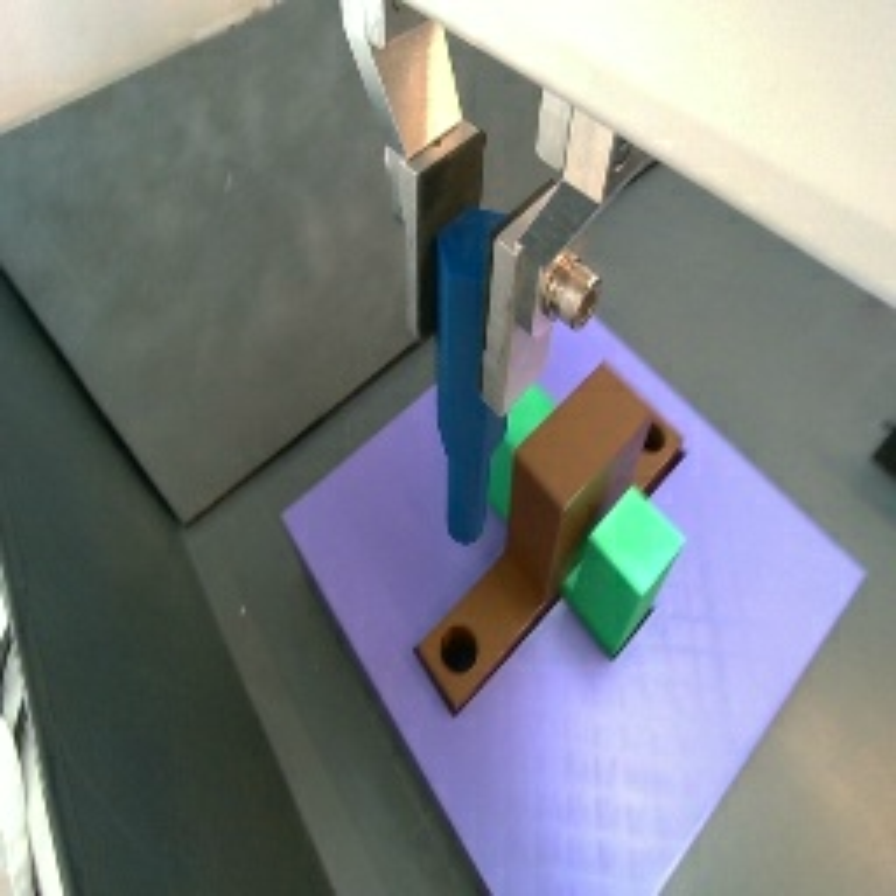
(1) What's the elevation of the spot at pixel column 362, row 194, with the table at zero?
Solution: About 7.9 cm.
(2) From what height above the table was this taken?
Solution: About 32.6 cm.
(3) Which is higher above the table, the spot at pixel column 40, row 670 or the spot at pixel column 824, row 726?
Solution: The spot at pixel column 40, row 670.
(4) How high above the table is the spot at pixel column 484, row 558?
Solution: About 5.3 cm.
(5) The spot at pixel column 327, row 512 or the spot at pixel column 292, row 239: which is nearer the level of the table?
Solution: The spot at pixel column 327, row 512.
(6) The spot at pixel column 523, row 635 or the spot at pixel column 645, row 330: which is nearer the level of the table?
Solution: The spot at pixel column 645, row 330.
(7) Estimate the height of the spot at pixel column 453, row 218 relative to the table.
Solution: About 23.7 cm.
